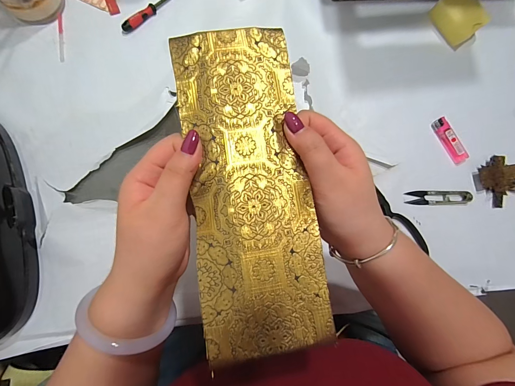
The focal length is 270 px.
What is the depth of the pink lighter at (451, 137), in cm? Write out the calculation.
Edges: (436, 119), (463, 162)
True span ~ 8.2 cm
Span in pixels = sqrt((463 - 436)**2 + (162 - 119)**2) = 51 px
Distance from the camera = focal length * true span / span in pixels = 270 * 8.2 / 51 = 43.4 cm
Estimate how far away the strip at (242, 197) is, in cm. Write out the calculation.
Edges: (220, 30), (270, 356)
True span ~ 25.3 cm
Span in pixels = sqrt((270 - 220)**2 + (356 - 30)**2) = 330 px
Distance from the camera = focal length * true span / span in pixels = 270 * 25.3 / 330 = 20.7 cm
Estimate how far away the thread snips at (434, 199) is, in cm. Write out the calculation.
Edges: (405, 195), (472, 195)
True span ~ 10.5 cm
Span in pixels = 472 - 405 = 67 px
Distance from the camera = focal length * true span / span in pixels = 270 * 10.5 / 67 = 42.3 cm
